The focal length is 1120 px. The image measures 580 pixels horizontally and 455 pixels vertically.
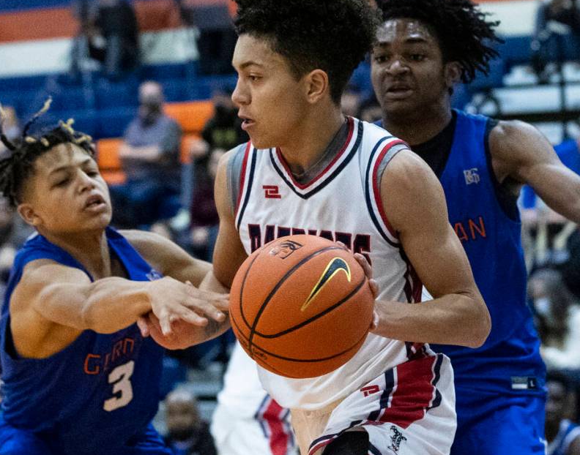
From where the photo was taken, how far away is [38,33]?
52.7 ft

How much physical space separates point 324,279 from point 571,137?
6842mm

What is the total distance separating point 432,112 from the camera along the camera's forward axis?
3.88 metres

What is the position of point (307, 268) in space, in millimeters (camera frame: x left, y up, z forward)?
(-45, -103, 2788)

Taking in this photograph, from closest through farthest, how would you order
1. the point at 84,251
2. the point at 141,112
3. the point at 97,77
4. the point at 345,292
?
1. the point at 345,292
2. the point at 84,251
3. the point at 141,112
4. the point at 97,77

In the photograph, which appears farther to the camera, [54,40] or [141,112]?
[54,40]

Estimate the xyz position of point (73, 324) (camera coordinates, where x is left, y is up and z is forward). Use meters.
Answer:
(0.70, -0.32, 3.65)

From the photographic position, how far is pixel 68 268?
12.8 feet

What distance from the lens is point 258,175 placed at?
3.30 metres

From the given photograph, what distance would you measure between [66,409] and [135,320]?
2.76ft

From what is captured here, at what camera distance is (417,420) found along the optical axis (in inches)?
123

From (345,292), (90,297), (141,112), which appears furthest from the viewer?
(141,112)

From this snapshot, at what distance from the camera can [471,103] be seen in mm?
10481

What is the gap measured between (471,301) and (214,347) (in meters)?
6.16

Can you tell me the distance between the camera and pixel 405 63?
12.6 feet

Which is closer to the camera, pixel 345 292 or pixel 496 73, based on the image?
pixel 345 292

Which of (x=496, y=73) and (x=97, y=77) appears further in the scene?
(x=97, y=77)

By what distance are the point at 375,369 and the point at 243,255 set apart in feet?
1.94

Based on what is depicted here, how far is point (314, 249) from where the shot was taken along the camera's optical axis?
9.31ft

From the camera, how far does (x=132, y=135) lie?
10.9 m

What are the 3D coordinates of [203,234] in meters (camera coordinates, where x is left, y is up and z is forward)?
(0.70, -0.06, 9.07)

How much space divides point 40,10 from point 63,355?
42.1ft

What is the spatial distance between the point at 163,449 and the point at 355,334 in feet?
5.91
